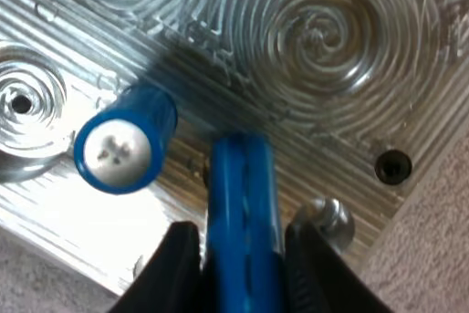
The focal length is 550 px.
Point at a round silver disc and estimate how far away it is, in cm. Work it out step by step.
Position in the image: (117, 148)
Edge pixels: (99, 125), (136, 180)
Apparent size = √((136 - 99)² + (180 - 125)²) = 66 px
Real size ≈ 1.4 cm
Distance from the camera = focal length × real size / apparent size = 550 × 1.4 / 66 = 11.7 cm
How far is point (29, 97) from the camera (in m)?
0.162
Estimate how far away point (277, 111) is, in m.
0.159
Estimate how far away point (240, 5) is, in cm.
15.5
